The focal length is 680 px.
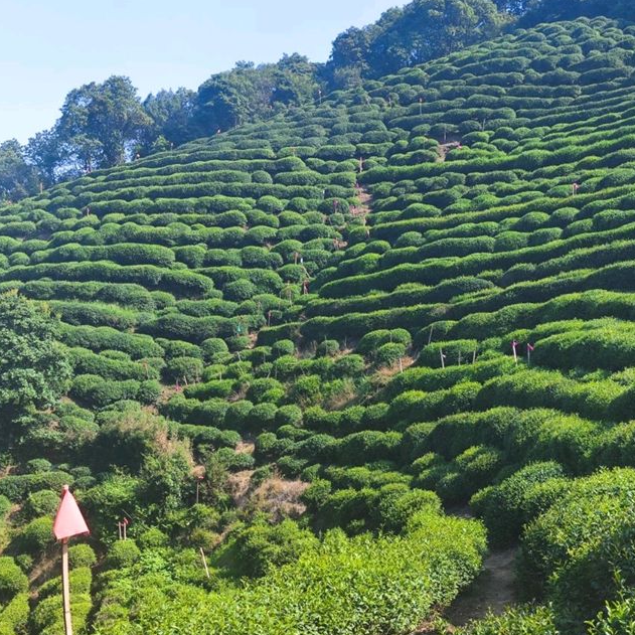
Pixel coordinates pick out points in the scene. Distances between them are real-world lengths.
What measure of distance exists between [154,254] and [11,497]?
60.1ft

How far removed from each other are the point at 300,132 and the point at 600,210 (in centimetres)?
3304

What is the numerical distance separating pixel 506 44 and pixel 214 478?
183 ft

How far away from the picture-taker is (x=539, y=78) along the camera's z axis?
180 ft

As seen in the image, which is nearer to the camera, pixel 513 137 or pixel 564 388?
pixel 564 388

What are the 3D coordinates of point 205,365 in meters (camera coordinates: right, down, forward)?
(-5.02, 2.17, 30.59)

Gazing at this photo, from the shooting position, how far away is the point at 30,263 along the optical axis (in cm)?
4068

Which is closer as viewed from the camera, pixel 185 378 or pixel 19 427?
pixel 19 427

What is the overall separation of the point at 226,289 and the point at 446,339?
1421 centimetres

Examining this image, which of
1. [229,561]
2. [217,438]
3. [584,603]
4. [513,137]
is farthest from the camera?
[513,137]

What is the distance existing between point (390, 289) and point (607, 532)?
75.5 ft

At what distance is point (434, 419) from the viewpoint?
2044 cm

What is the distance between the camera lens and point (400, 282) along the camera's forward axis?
102 ft

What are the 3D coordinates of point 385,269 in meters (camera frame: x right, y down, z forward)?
(3.31, -2.34, 32.94)

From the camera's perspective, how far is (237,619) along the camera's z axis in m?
9.06

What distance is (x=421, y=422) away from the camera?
20.5 metres

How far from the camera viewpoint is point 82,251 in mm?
39368

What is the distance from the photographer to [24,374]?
24.2m

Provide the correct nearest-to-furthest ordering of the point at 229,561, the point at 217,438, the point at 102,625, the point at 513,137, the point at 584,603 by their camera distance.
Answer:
the point at 584,603
the point at 102,625
the point at 229,561
the point at 217,438
the point at 513,137

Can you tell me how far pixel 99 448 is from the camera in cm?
2376

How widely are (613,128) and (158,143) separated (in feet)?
144

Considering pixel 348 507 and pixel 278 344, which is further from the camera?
pixel 278 344

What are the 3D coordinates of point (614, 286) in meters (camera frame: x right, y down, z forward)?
(10.42, -1.10, 23.91)
